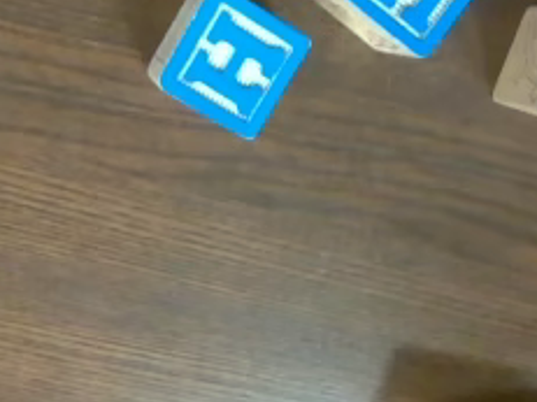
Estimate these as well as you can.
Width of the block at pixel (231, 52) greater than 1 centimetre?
yes
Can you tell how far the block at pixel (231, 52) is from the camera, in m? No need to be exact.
The camera is 0.19 metres from the block at pixel (231, 52).
